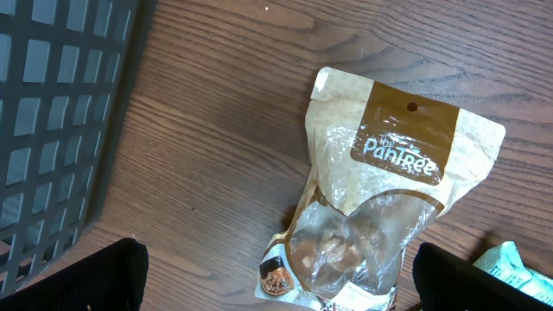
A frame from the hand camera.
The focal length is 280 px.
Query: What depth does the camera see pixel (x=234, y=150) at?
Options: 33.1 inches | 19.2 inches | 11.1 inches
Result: 11.1 inches
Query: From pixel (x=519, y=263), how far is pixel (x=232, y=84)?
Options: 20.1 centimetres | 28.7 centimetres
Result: 28.7 centimetres
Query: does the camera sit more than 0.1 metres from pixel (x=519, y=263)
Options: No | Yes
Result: Yes
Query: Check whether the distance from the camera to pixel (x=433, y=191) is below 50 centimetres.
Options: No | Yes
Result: Yes
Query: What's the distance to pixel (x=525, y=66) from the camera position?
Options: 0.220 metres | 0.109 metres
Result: 0.220 metres
